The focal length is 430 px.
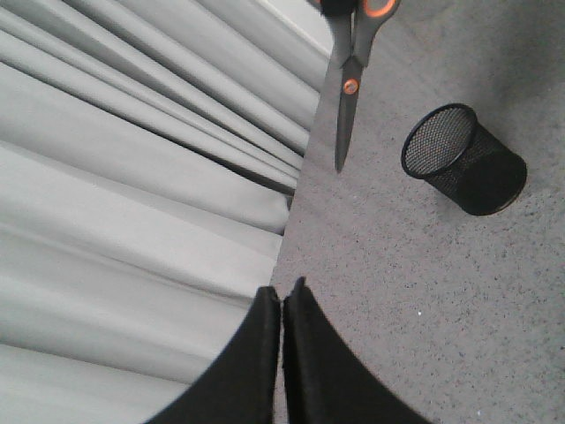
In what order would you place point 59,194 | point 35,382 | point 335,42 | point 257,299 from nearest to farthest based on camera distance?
point 257,299 < point 335,42 < point 35,382 < point 59,194

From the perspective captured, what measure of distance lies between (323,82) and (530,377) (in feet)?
2.55

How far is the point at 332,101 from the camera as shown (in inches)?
36.28

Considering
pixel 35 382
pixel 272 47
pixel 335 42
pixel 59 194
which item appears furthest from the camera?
pixel 272 47

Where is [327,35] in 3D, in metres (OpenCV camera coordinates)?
(0.102, -0.370, 1.017)

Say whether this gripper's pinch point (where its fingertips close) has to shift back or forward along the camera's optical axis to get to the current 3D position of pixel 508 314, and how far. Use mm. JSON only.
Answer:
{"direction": "forward", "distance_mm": 286}

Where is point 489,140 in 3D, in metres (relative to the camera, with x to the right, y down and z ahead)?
(0.199, -0.053, 0.424)

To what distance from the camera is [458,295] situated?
1.487 ft

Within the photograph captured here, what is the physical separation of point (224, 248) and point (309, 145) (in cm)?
30.5

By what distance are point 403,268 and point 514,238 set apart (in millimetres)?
136

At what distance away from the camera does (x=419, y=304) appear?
48.7cm

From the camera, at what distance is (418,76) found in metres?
0.71

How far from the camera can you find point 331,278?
0.64 m

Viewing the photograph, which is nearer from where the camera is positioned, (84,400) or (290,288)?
(84,400)

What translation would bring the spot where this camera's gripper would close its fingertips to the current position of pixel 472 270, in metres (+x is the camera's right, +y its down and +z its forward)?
(0.197, 0.046, 0.338)

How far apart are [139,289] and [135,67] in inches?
14.29

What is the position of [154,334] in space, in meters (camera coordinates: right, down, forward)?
(-0.184, 0.200, 0.628)

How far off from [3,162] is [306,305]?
0.60 metres

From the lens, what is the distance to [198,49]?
0.85 meters

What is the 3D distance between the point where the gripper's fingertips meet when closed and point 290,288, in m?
0.61

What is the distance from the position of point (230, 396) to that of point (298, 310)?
0.107 ft

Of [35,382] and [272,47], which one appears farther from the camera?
[272,47]

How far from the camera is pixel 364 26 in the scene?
0.30 metres

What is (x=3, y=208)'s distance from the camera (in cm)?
57.3

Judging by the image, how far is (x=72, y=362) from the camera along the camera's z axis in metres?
0.56

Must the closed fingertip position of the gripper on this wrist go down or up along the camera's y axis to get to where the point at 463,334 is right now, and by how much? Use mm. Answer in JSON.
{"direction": "down", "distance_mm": 103}

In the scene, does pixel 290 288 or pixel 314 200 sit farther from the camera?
pixel 314 200
